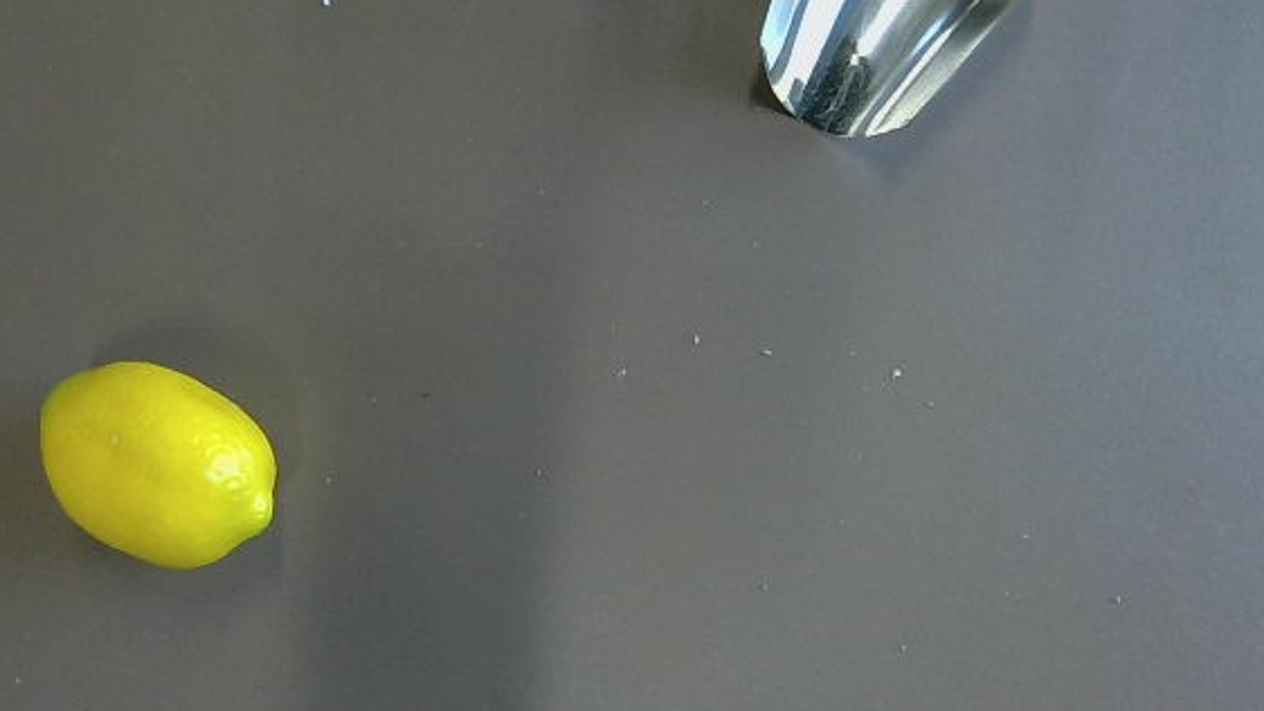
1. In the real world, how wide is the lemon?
8.6 cm.
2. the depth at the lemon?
35.4 cm.
